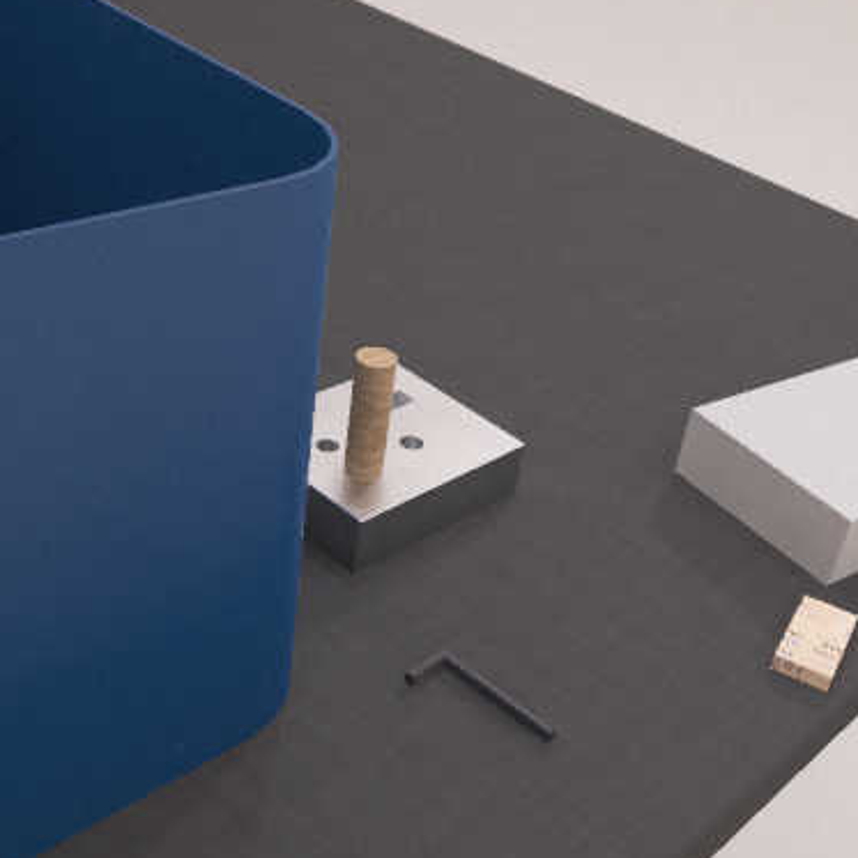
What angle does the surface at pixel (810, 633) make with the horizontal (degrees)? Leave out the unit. 0
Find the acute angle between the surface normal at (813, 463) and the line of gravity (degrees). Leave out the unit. 0
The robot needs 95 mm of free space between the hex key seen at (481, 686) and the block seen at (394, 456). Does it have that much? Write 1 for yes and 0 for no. 0
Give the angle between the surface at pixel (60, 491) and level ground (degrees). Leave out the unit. 90
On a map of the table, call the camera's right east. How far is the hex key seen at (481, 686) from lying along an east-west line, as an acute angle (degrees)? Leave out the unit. 44
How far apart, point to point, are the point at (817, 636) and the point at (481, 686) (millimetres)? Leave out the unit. 162
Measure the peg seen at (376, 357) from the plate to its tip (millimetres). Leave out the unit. 60
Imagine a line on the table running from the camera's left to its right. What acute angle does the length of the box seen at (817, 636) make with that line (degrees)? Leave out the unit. 61
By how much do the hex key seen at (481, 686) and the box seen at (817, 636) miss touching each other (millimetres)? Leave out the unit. 114
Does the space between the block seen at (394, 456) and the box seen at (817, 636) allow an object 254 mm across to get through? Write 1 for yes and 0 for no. 0
